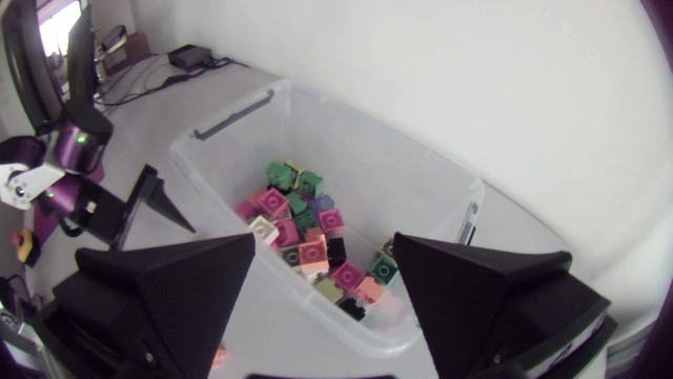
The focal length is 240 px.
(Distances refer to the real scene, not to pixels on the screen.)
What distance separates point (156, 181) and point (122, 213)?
6.1cm

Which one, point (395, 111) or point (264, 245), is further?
point (395, 111)

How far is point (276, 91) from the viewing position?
0.30 metres

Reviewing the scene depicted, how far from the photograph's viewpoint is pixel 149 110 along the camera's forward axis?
0.57m

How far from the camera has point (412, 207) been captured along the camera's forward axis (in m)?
0.28

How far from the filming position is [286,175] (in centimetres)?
34.1

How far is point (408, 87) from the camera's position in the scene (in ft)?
1.50

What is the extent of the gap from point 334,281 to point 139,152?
0.54m

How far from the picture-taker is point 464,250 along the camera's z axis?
6.4 centimetres

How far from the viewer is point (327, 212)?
346 mm

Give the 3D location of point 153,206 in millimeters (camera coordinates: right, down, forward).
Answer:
(-216, 37, 239)

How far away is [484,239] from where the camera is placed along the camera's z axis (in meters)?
0.35

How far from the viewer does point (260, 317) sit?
265 millimetres

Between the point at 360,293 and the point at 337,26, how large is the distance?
0.52m

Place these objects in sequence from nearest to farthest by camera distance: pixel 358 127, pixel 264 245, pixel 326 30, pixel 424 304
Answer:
pixel 424 304, pixel 264 245, pixel 358 127, pixel 326 30

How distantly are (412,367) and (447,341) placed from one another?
0.871 feet

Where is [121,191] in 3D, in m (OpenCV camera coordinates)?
(-0.443, 0.030, 0.374)

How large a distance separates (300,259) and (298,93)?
209 millimetres

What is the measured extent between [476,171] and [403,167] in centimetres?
31.8

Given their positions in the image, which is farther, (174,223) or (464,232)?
(174,223)

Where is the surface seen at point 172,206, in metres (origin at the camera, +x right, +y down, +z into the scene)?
(-0.192, 0.037, 0.253)

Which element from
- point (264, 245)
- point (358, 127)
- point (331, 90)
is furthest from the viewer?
point (331, 90)

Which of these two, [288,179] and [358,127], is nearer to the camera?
[358,127]
